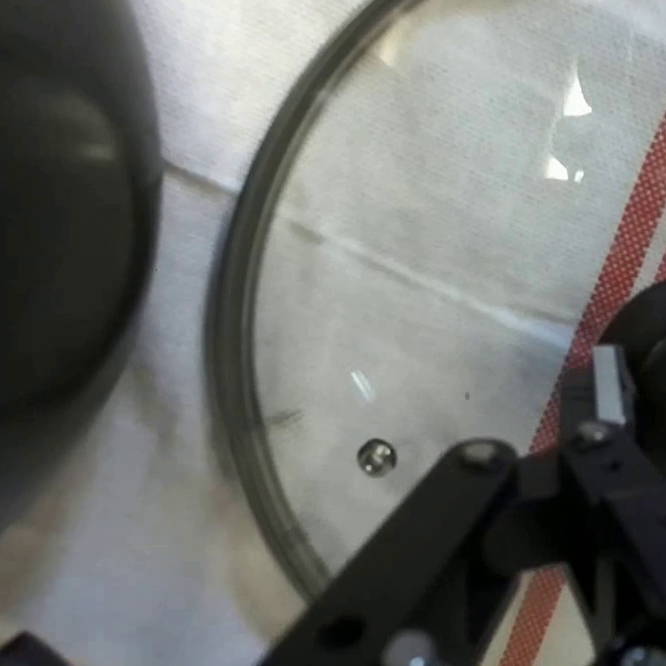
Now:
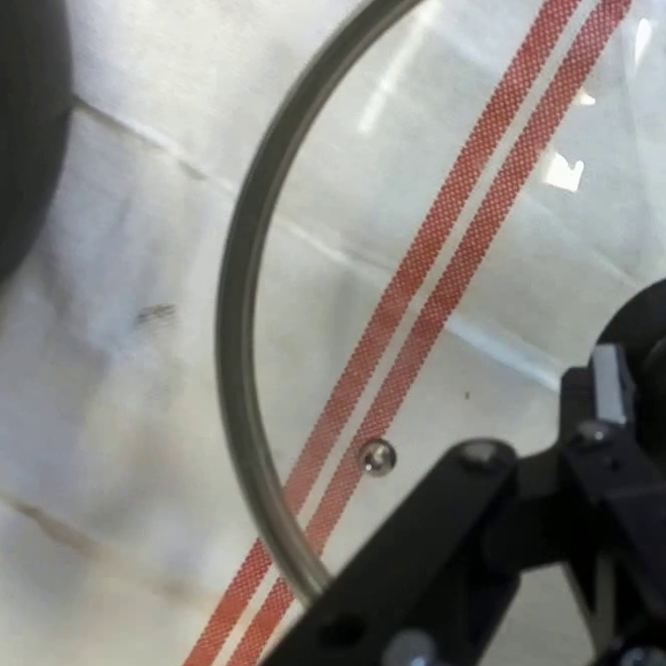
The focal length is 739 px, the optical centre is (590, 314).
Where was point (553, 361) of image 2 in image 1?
out of view
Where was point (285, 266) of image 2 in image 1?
[439, 337]
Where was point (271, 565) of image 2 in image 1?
out of view
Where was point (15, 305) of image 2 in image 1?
[106, 437]
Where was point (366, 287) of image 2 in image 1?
[543, 349]
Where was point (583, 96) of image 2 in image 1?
out of view
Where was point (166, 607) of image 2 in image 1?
out of view
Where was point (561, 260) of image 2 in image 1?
out of view
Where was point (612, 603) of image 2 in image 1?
on the gripper
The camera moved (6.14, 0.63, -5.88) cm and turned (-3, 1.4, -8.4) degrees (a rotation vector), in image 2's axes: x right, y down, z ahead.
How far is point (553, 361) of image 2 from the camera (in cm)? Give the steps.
Match in image 1: out of view, so can't triangulate
Depth ≈ 27.2 cm
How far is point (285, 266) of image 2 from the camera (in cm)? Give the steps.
Match in image 1: (439, 337)
Lens distortion: small
Corrected for the turn = (439, 337) rotated by (3, -1.4, 8.4) degrees = (421, 275)
Disparity in x = 421 - 285 = 136 px
Pixels from centre = 421 - 590 = -169 px
Depth = (focal length × move right - pixels from centre × move ahead) / disparity = (739 × 6.14 - (-169) × (-5.88)) / 136 = (4537.46 - 993.72) / 136 = 3543.74 / 136 = 26.1 cm
